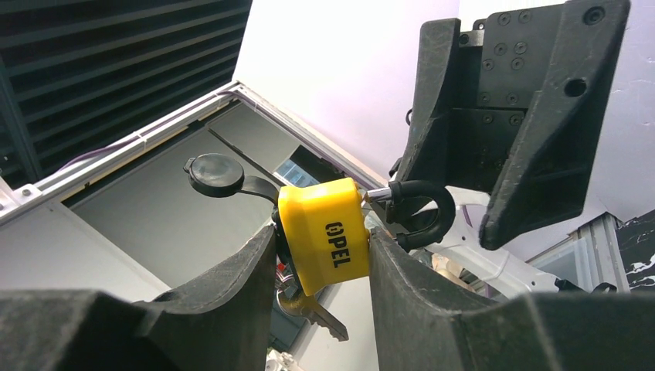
Q1. how wide the yellow padlock at x=321, y=216 is in centimeters? Tell me briefly.
A1. The yellow padlock at x=321, y=216 measures 3.2cm across.

Q2. What's the depth of the yellow padlock at x=321, y=216 in this frame in centimeters? Use a full sentence.
A2. The distance between the camera and the yellow padlock at x=321, y=216 comes out to 13.8cm.

